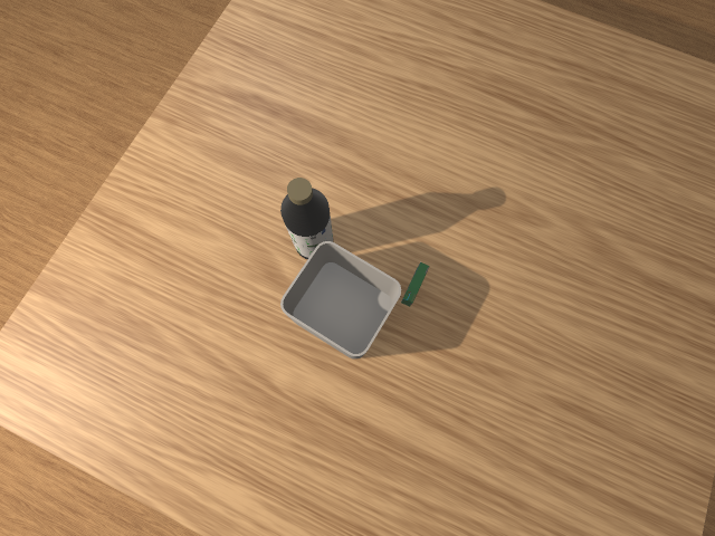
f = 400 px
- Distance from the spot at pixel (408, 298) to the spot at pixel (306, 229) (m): 0.195
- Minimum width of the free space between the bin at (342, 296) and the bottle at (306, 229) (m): 0.008
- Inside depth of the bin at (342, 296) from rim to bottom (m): 0.098
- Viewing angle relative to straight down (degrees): 15
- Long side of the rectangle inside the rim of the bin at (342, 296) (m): 0.129
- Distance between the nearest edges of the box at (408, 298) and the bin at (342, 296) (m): 0.012
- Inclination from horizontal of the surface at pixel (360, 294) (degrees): 0
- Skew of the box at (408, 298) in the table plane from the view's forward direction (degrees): 22
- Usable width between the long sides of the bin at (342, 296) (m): 0.114
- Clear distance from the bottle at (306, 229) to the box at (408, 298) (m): 0.141
